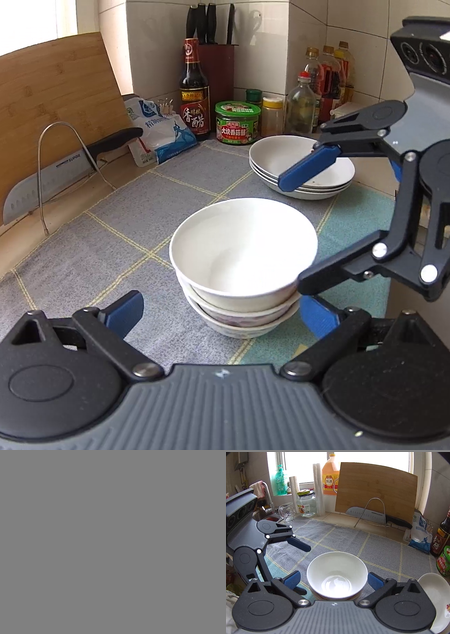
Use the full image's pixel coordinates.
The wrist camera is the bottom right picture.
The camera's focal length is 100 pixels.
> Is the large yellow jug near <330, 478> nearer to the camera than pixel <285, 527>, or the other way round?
Pixel <285, 527> is the nearer one.
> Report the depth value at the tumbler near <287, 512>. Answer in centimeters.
50.1 centimeters, roughly.
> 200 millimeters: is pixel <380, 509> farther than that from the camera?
Yes
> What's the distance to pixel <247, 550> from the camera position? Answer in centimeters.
12.0 centimeters from the camera.
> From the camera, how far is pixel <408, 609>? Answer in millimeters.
That's 38 millimeters.
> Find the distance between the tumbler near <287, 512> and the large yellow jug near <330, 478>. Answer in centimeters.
Just about 29.6 centimeters.
